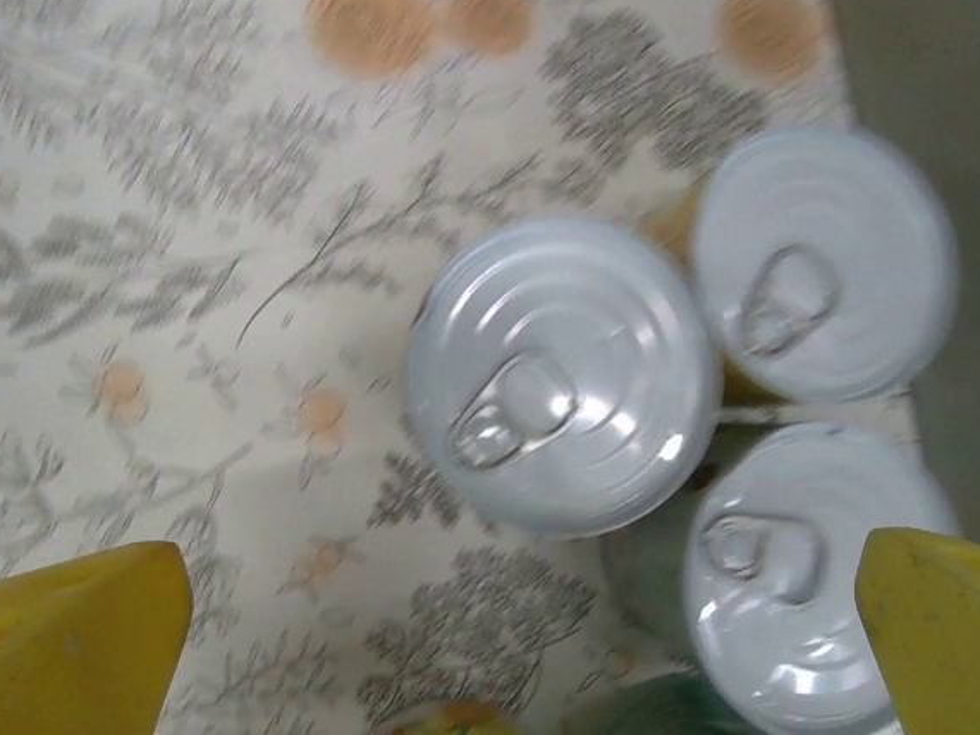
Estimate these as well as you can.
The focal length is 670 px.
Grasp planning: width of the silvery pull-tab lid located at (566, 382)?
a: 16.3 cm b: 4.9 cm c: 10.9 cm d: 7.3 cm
d
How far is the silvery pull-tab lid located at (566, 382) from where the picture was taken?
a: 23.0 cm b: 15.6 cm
b
